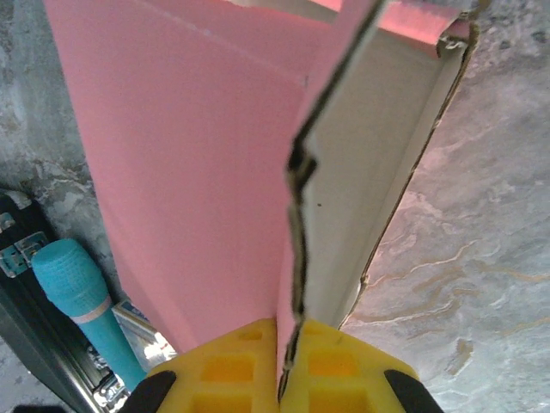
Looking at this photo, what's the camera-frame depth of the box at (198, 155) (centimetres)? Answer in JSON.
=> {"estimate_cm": 12.1}
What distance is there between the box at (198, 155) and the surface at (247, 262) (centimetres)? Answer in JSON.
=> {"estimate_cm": 4.3}
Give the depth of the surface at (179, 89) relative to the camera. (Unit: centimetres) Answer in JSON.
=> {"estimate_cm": 11.6}
